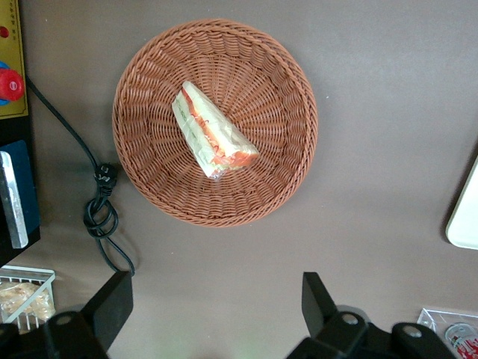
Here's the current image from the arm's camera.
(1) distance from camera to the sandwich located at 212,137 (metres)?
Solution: 0.360m
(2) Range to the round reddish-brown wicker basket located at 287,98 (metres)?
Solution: 0.420m
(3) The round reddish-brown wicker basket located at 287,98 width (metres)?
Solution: 0.291m
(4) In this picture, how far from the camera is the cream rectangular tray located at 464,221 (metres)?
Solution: 0.493m
